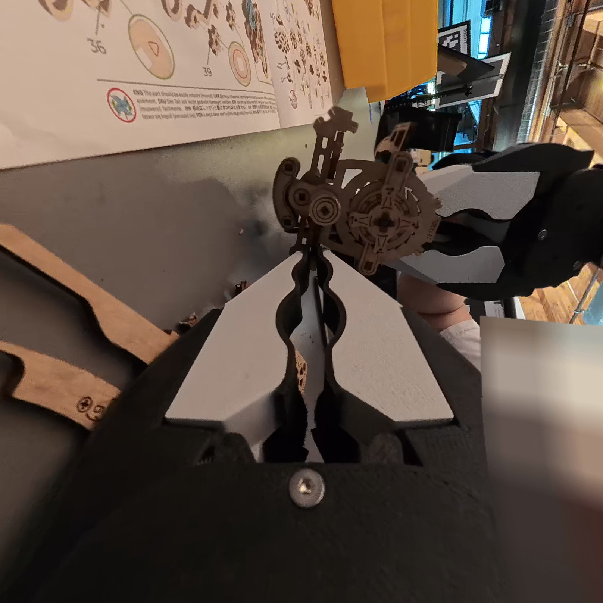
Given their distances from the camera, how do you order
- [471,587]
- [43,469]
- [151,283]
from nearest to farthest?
[471,587] < [43,469] < [151,283]

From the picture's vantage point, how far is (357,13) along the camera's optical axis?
28.1 centimetres

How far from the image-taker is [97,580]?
46 mm

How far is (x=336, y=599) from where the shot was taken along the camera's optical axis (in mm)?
42

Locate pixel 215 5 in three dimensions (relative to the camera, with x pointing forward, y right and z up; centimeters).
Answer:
(10.3, -3.1, 10.8)

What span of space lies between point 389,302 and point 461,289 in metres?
0.10

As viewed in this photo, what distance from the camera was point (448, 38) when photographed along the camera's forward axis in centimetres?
200.2

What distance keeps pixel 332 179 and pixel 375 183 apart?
0.75 inches

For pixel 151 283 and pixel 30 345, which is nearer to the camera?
pixel 30 345

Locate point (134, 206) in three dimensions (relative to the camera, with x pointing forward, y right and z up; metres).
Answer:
(0.082, -0.045, 0.026)

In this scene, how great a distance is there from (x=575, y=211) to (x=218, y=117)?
0.19m

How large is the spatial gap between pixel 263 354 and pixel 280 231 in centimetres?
10.6

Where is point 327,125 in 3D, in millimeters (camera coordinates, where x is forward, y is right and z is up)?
(118, 11, 73)

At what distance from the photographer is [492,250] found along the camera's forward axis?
165 millimetres

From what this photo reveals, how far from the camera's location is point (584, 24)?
11.654ft

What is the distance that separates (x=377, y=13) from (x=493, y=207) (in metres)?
0.27

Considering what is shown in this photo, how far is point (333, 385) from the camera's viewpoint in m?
0.07

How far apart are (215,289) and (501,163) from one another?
0.15 metres

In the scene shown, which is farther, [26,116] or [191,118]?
[191,118]

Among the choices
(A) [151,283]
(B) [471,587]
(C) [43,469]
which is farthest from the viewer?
(A) [151,283]

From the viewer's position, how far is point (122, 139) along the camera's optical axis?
0.254ft

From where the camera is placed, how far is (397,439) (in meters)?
0.06
